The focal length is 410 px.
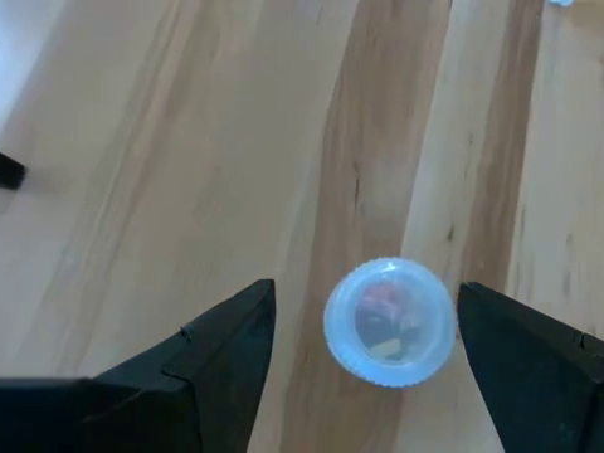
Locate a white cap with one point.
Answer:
(388, 320)

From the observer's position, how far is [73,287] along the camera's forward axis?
17.4 cm

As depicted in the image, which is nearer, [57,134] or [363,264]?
[363,264]

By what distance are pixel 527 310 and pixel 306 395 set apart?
101mm

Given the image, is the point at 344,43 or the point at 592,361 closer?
the point at 592,361

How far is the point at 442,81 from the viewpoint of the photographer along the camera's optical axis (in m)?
0.184

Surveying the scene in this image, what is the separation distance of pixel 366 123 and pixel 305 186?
0.040 metres

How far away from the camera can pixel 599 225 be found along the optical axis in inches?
6.47

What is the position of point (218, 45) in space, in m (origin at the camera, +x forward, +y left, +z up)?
(0.195, 0.039, 0.085)

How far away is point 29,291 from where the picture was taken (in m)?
0.175

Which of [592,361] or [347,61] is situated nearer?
[592,361]

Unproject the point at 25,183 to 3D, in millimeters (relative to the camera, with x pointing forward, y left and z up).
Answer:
(185, 118, 19)

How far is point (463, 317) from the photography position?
99 millimetres

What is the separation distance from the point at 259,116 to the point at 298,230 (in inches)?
2.20

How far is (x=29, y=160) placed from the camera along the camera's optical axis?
0.616 ft

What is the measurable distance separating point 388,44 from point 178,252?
0.135m

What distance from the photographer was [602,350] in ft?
0.209

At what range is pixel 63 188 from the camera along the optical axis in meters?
0.184
